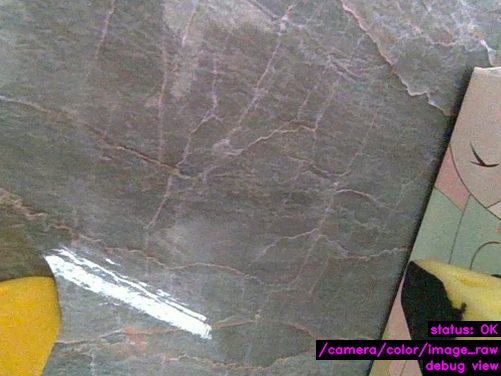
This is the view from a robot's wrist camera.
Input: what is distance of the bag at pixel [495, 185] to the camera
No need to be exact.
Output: about 0.10 meters
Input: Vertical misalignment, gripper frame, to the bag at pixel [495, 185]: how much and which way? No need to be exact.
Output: 0.02 meters up
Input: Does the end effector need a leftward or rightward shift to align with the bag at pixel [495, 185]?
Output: right
